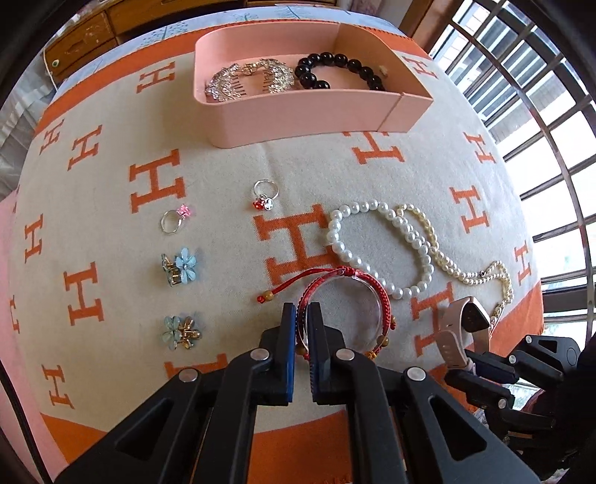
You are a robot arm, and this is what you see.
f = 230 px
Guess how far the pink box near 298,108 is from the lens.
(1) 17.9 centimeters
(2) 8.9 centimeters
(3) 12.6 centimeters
(3) 12.6 centimeters
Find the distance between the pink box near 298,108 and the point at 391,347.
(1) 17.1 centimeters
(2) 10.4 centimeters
(1) 17.1 centimeters
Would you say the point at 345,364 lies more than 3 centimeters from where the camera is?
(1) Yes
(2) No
(1) Yes
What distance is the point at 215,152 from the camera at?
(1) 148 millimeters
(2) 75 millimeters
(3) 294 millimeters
(1) 148 millimeters
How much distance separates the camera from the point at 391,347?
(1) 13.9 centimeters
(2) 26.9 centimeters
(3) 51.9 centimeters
(1) 13.9 centimeters
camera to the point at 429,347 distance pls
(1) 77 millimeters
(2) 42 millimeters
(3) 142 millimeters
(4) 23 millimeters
(3) 142 millimeters
